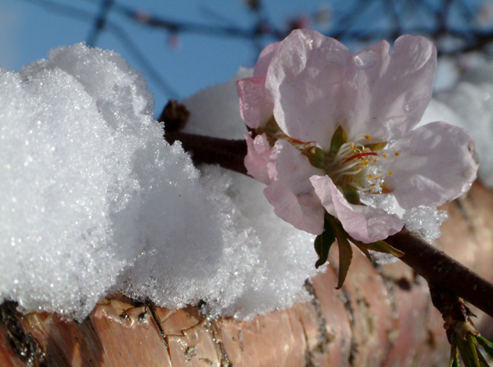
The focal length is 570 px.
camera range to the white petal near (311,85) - 8 cm
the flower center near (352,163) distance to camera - 9 cm
